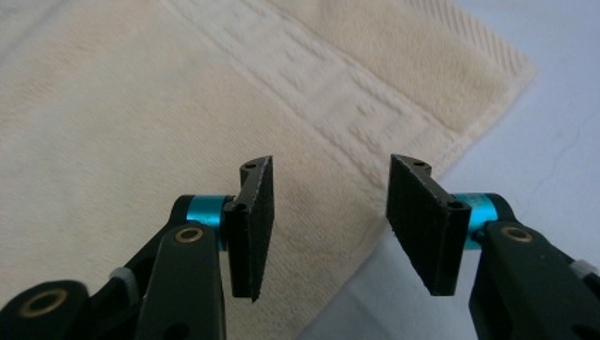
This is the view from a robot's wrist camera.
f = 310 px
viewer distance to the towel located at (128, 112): 5.8 in
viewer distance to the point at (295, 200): 4.7 in
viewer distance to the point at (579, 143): 4.8 in
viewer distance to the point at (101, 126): 5.7 in
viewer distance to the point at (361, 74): 5.8 in
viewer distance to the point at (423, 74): 5.7 in
